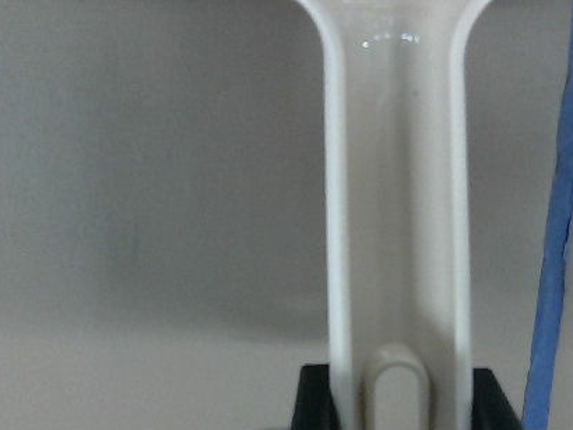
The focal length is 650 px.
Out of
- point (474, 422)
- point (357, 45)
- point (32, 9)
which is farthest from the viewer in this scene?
point (32, 9)

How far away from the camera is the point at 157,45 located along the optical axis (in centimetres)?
22.6

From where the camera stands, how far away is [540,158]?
0.222m

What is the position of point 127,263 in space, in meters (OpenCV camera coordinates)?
(-0.057, 0.018, 0.238)

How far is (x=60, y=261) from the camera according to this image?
24.0cm

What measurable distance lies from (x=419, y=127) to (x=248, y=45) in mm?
91

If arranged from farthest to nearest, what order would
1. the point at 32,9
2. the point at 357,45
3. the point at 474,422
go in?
1. the point at 32,9
2. the point at 357,45
3. the point at 474,422

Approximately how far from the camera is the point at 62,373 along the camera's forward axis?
245 mm

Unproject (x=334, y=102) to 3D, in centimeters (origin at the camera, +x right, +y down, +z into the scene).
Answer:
(1.1, -2.5, 14.6)

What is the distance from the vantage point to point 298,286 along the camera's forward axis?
0.767 feet

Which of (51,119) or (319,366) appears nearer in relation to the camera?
(319,366)

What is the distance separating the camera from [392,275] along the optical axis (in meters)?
0.154

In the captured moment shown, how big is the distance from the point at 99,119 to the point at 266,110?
57mm

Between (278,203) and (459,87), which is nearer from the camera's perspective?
(459,87)

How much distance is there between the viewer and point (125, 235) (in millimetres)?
237

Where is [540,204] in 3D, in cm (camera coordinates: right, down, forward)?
(9.0, -0.4, 22.4)

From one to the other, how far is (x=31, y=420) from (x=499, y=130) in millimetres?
202

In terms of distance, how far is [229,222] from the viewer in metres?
0.233

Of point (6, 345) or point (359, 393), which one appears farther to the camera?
point (6, 345)

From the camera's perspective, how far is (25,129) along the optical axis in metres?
0.234

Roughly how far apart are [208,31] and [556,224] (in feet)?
0.453

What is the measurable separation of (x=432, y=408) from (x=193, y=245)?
0.384ft
